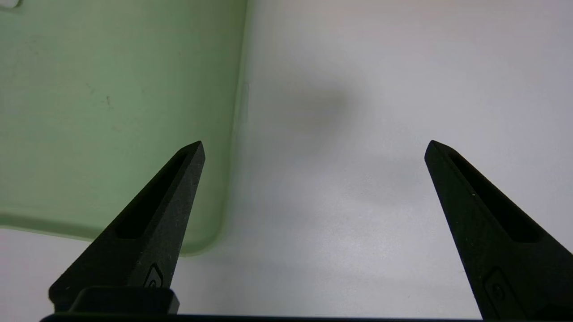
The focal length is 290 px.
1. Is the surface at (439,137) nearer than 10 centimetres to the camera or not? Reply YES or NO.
NO
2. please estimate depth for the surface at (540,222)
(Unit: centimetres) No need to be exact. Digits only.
23
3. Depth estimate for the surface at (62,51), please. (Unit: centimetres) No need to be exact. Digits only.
23
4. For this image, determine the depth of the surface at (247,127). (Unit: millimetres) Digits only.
229
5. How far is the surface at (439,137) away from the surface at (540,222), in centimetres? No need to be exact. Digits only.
11
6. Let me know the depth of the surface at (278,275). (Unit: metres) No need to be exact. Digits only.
0.24
